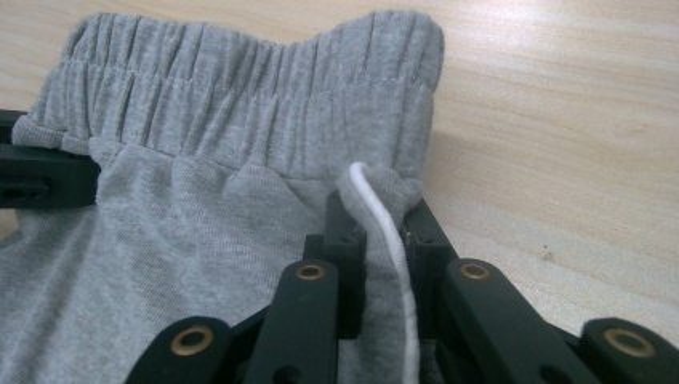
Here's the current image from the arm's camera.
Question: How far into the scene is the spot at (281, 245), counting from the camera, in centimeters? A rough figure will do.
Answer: About 11 centimeters

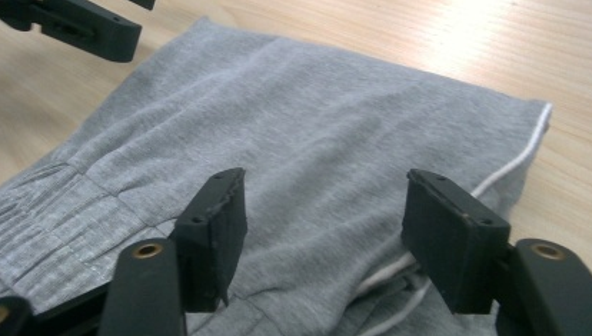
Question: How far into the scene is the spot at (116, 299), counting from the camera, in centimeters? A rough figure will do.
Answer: About 5 centimeters

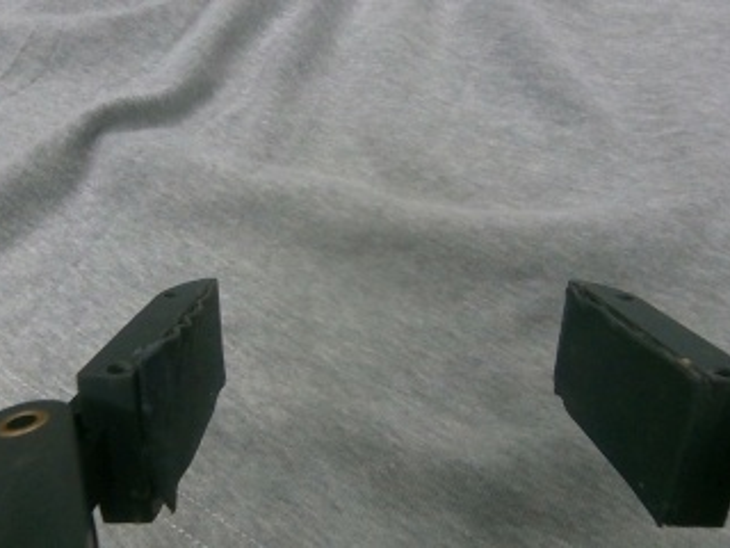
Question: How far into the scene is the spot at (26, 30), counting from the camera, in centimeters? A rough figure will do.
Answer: About 23 centimeters

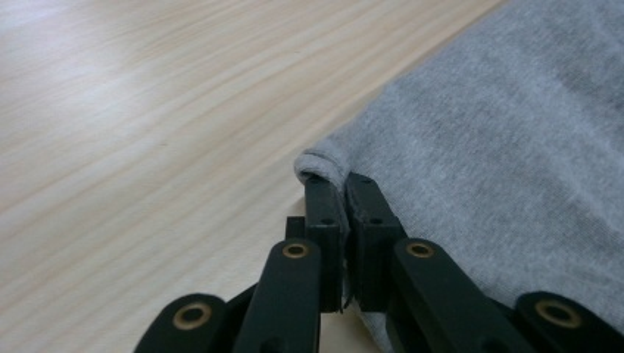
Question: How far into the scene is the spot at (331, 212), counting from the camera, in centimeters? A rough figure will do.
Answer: About 8 centimeters

